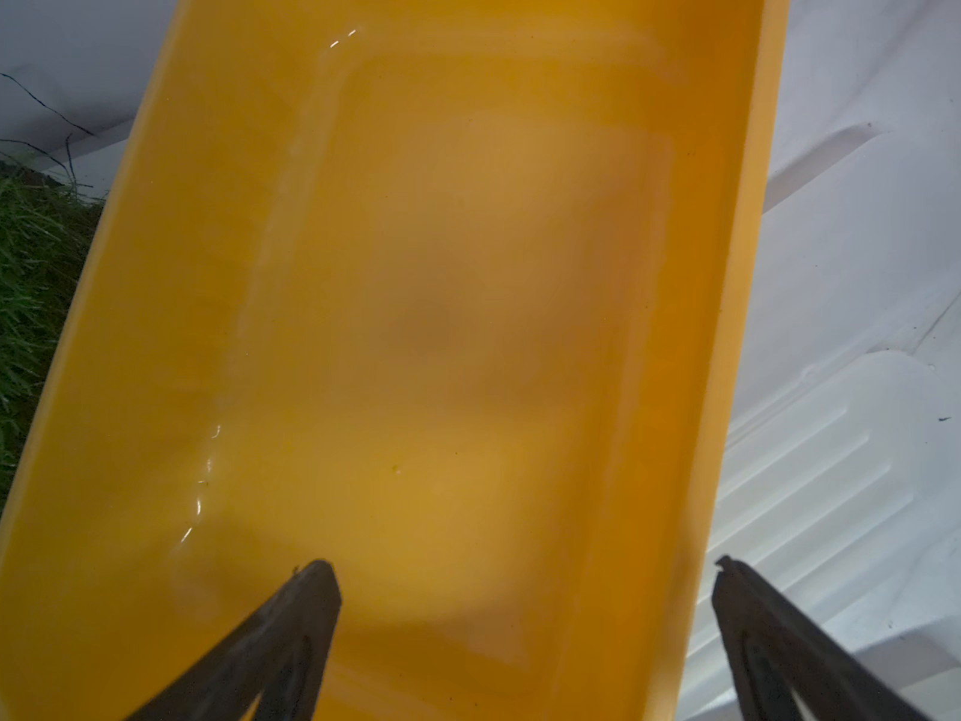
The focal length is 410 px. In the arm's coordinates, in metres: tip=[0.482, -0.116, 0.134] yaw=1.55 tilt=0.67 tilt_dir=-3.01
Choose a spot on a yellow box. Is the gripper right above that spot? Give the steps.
Yellow box: at (108, 313)
Going straight down, the gripper lands at: (556, 514)
Gap right in the picture ≈ -0.178 m
Gap up in the picture ≈ 0.078 m
Picture right, in the arm's axes = (cos(yaw), sin(yaw)) = (cos(1.55), sin(1.55)) = (0.021, 1.000)
Picture up, in the arm's axes = (-sin(yaw), cos(yaw)) = (-1.000, 0.021)
Move = gap right × picture right + gap up × picture up = -0.178 × (0.021, 1.000) + 0.078 × (-1.000, 0.021) = (-0.082, -0.176) m
Goal = tip + move = (0.482, -0.116) + (-0.082, -0.176) = (0.400, -0.292) m
Length of the move = √((-0.082)² + (-0.176)²) = 0.194 m
Lined up (within 0.02 m)? 0.194 ≥ 0.02, so no
